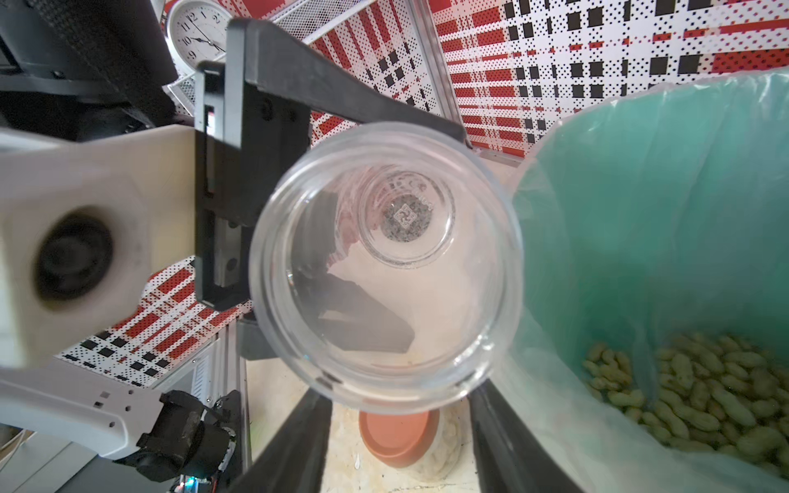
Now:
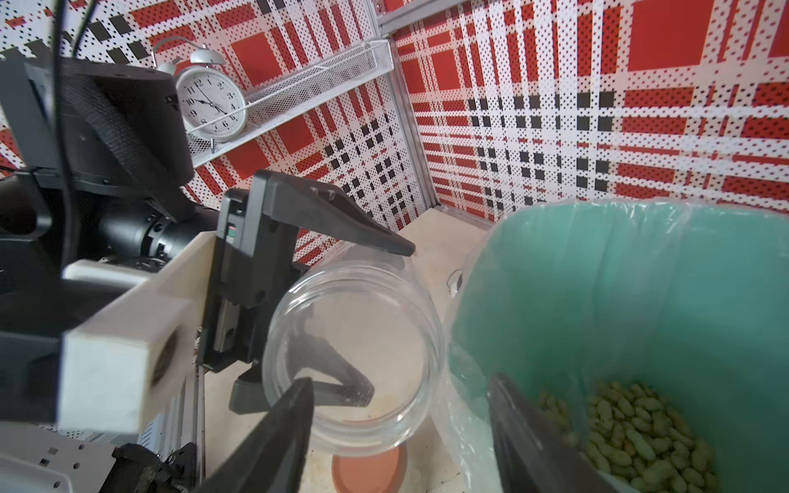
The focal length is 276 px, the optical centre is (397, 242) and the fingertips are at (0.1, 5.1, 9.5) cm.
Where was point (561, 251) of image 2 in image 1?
[641, 158]
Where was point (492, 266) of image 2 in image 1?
[541, 187]
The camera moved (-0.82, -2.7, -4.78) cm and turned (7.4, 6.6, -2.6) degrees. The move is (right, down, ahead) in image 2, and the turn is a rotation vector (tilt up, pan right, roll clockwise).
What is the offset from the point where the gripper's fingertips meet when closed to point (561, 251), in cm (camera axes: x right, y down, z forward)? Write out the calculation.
Same point in image 1: (641, 158)
Lens distortion: small, but non-square pixels can throw off triangulation
Depth ≈ 29.3 cm
Right of the camera = (x - centre x) * depth / focal length = (561 - 397) * 29.3 / 276 = 17.4 cm
Down from the camera = (y - centre y) * depth / focal length = (251 - 242) * 29.3 / 276 = 1.0 cm
From the fingertips = (right, down, depth) - fingertips = (17.4, 1.0, 29.3) - (0.1, 5.1, 9.5) = (17.3, -4.1, 19.8) cm
Would the fingertips close on that exact spot? no
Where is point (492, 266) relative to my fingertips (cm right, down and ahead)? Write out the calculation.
Same point in image 1: (541, 187)
Lens distortion: small, but non-square pixels can throw off triangulation
Depth ≈ 26.1 cm
Right of the camera ≈ 9.0 cm
Down from the camera ≈ 2.1 cm
From the fingertips = (right, down, depth) - fingertips = (9.0, 2.1, 26.1) - (0.1, 5.1, 9.5) = (8.9, -3.0, 16.6) cm
Would the fingertips close on that exact spot? no
